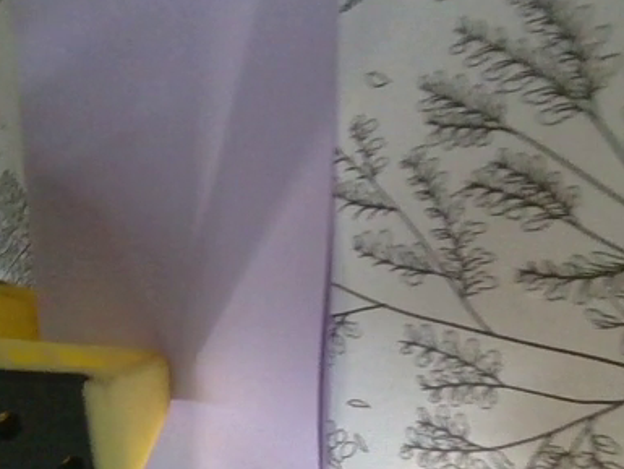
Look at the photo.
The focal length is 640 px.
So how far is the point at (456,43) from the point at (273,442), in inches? Best guess: 3.6 in.
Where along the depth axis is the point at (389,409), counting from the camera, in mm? Estimated at 118 mm.
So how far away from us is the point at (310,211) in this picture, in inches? 5.0 in from the camera.
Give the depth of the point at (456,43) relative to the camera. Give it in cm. Its depth is about 10.3 cm.
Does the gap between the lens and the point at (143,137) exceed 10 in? No
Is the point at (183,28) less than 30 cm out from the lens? Yes
